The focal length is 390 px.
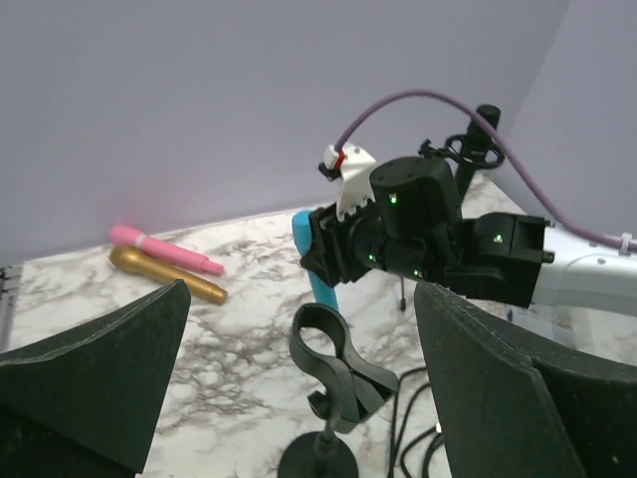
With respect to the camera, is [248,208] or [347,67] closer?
[347,67]

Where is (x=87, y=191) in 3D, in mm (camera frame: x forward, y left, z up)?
(702, 425, 95)

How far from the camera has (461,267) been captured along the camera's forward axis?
34.8cm

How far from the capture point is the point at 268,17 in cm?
61.3

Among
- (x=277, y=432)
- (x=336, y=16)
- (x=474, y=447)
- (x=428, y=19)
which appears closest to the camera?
(x=474, y=447)

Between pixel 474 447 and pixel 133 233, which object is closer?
pixel 474 447

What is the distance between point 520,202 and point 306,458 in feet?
2.71

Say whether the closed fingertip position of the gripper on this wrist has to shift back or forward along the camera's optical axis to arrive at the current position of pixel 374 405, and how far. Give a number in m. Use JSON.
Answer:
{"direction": "forward", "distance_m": 0.134}

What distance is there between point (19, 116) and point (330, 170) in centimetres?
50.6

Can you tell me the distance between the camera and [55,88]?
573 mm

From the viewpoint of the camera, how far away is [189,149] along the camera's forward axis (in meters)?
0.72

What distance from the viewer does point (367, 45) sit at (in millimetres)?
705

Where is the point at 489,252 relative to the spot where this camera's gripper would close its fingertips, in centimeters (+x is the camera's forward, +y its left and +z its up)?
(18.6, -15.1, 1.1)

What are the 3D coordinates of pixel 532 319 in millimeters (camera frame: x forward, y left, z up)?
(727, -398, -141)

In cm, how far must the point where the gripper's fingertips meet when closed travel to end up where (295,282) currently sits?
61.0

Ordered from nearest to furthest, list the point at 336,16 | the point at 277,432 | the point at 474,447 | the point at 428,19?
the point at 474,447 → the point at 277,432 → the point at 336,16 → the point at 428,19

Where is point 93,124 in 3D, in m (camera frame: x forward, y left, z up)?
(0.628, 0.371, 0.193)

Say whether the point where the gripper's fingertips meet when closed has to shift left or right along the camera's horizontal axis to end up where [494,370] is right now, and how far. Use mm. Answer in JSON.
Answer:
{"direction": "right", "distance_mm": 44}

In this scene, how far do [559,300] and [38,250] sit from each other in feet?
2.81

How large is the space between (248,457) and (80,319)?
375mm

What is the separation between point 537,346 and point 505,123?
104.4cm

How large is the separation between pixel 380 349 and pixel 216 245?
0.39 metres

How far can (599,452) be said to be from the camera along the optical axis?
0.06 meters

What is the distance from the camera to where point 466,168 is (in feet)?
2.14

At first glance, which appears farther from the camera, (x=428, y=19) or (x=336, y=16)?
(x=428, y=19)

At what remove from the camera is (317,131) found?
2.611 feet

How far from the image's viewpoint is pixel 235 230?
843 millimetres
